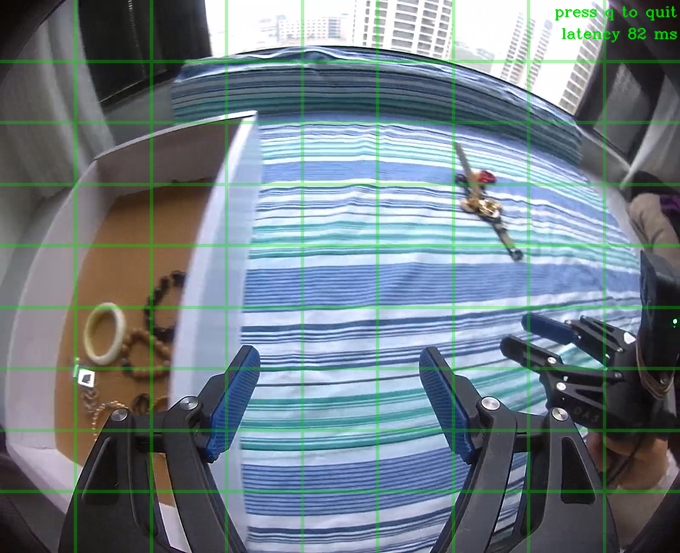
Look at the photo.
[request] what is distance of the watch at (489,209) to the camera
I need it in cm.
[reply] Around 33.5 centimetres
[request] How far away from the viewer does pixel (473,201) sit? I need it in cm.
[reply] Around 34.3 centimetres
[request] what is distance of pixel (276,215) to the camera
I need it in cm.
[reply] Around 31.7 centimetres
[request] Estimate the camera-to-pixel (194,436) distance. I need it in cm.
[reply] Around 6.1 centimetres
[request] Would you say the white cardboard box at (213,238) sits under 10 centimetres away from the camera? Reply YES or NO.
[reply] NO
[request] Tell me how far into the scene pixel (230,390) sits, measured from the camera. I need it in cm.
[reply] Around 8.4 centimetres
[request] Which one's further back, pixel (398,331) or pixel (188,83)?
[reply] Pixel (188,83)
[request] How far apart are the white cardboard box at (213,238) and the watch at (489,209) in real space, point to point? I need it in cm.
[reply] Around 36.4 centimetres
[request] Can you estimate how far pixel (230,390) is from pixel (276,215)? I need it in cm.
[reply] Around 26.5 centimetres
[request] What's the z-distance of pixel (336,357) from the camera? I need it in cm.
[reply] Around 23.3 centimetres
